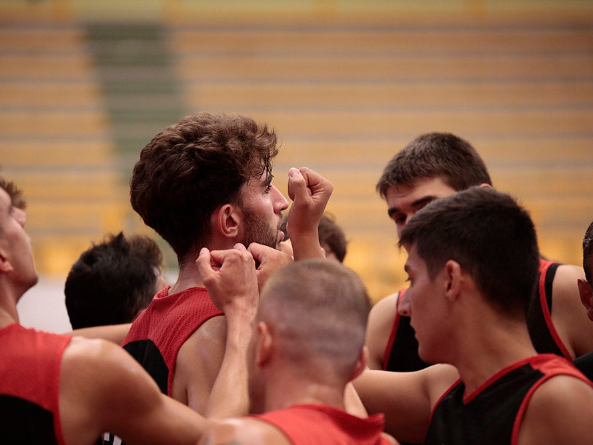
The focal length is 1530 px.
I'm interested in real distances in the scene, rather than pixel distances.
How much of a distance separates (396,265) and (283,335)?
580 inches

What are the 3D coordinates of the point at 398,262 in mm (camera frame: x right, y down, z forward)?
(1213, 476, 18158)

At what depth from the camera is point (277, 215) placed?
203 inches

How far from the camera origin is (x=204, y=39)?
21.3 metres

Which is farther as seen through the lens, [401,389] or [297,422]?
[401,389]

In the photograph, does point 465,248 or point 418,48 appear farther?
point 418,48

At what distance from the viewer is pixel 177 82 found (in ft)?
66.7

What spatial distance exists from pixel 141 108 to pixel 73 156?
1241mm

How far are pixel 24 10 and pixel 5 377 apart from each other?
1779cm

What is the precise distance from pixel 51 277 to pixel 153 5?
20.0 feet

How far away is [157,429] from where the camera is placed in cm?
363

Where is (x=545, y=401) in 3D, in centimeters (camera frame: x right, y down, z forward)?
(60, 43, 368)

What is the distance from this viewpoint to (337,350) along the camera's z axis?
11.3 ft

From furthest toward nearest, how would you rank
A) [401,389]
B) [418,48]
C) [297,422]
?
[418,48]
[401,389]
[297,422]

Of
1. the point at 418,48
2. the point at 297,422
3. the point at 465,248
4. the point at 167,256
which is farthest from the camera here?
the point at 418,48

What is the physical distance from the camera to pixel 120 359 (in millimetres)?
3552

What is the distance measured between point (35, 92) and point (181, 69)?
201 centimetres

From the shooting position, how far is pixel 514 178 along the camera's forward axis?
1964 cm

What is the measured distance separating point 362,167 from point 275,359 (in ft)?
53.7

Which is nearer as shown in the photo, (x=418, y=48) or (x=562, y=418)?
(x=562, y=418)

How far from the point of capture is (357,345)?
11.5ft

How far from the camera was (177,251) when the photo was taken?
503 centimetres

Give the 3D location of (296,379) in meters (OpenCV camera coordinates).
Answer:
(0.00, 0.35, 3.44)
